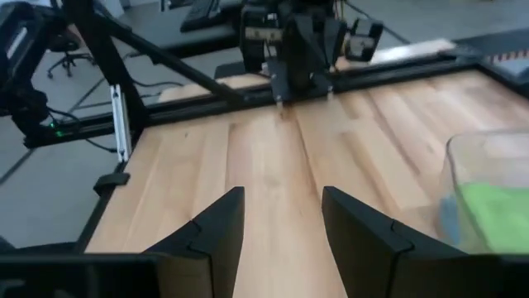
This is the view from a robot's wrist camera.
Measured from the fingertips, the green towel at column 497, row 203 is 26.6cm away.
